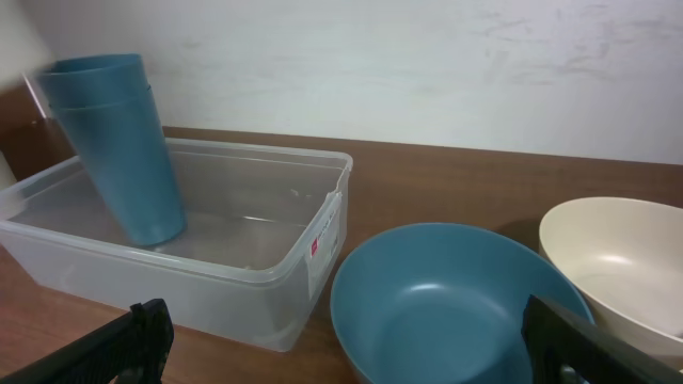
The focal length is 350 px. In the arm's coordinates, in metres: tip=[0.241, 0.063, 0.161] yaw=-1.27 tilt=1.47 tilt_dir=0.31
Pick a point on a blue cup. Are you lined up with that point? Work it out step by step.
Blue cup: at (96, 80)
Where the gripper would land if lowered vertically: below the image
Gap right in the image ~ -0.213 m
Gap up in the image ~ 0.240 m
Image right, in the arm's axes = (cos(yaw), sin(yaw)) = (cos(-1.27), sin(-1.27)) = (0.296, -0.955)
Image up, in the arm's axes = (-sin(yaw), cos(yaw)) = (0.955, 0.296)
Move = gap right * image right + gap up * image up = -0.213 * (0.296, -0.955) + 0.240 * (0.955, 0.296) = (0.166, 0.274) m
Target = tip + move = (0.241, 0.063) + (0.166, 0.274) = (0.407, 0.337) m
Length of the move = sqrt(0.166**2 + 0.274**2) = 0.320 m
Lined up (within 0.02 m)? 0.320 >= 0.02, so no
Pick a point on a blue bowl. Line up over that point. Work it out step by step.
Blue bowl: at (438, 282)
Where the gripper would land if lowered vertically: below the image
Gap right in the image ~ 0.080 m
Gap up in the image ~ 0.165 m
Image right, in the arm's axes = (cos(yaw), sin(yaw)) = (cos(-1.27), sin(-1.27)) = (0.296, -0.955)
Image up, in the arm's axes = (-sin(yaw), cos(yaw)) = (0.955, 0.296)
Move = gap right * image right + gap up * image up = 0.080 * (0.296, -0.955) + 0.165 * (0.955, 0.296) = (0.181, -0.028) m
Target = tip + move = (0.241, 0.063) + (0.181, -0.028) = (0.422, 0.035) m
Length of the move = sqrt(0.181**2 + (-0.028)**2) = 0.183 m
Already lined up (within 0.02 m)? 0.183 >= 0.02, so no
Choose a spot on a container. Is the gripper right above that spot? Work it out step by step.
Container: at (238, 273)
Where the gripper would land if lowered vertically: below the image
Gap right in the image ~ -0.070 m
Gap up in the image ~ 0.102 m
Image right, in the arm's axes = (cos(yaw), sin(yaw)) = (cos(-1.27), sin(-1.27)) = (0.296, -0.955)
Image up, in the arm's axes = (-sin(yaw), cos(yaw)) = (0.955, 0.296)
Move = gap right * image right + gap up * image up = -0.070 * (0.296, -0.955) + 0.102 * (0.955, 0.296) = (0.077, 0.097) m
Target = tip + move = (0.241, 0.063) + (0.077, 0.097) = (0.318, 0.160) m
Length of the move = sqrt(0.077**2 + 0.097**2) = 0.124 m
Lined up (within 0.02 m)? 0.124 >= 0.02, so no
